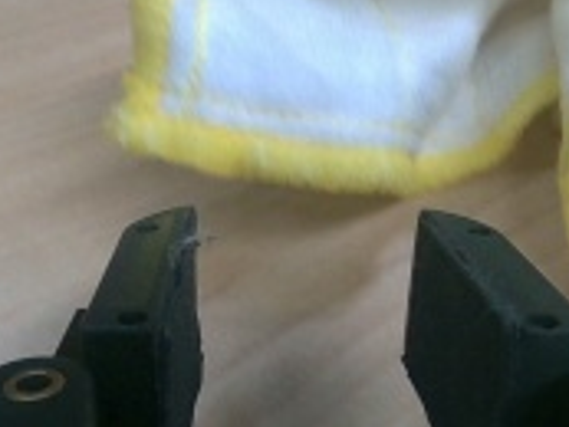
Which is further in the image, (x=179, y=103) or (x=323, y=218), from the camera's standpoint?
(x=323, y=218)

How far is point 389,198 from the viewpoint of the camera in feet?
0.484

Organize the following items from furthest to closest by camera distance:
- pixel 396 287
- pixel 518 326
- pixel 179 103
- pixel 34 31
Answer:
pixel 34 31, pixel 396 287, pixel 179 103, pixel 518 326

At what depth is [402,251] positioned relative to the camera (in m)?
0.141

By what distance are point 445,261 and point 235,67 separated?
4.9 centimetres

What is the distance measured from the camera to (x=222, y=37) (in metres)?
0.117

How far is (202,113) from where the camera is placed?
11.6 cm

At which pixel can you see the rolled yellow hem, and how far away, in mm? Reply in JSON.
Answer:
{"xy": [317, 156], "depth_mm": 121}

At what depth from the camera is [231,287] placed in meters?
0.135

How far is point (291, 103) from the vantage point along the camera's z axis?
0.395 ft

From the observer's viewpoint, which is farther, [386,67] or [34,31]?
[34,31]

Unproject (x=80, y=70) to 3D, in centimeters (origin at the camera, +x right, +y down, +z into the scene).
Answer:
(-4.7, -3.3, 16.3)

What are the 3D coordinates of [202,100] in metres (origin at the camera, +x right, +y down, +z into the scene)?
(-0.013, -0.018, 0.116)

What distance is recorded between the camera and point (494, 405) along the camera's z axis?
7.6 centimetres

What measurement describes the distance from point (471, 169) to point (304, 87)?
47 millimetres

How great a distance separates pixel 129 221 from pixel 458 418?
0.261 feet

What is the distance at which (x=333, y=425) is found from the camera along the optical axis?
12.1 centimetres

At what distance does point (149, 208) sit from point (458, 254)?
0.073m
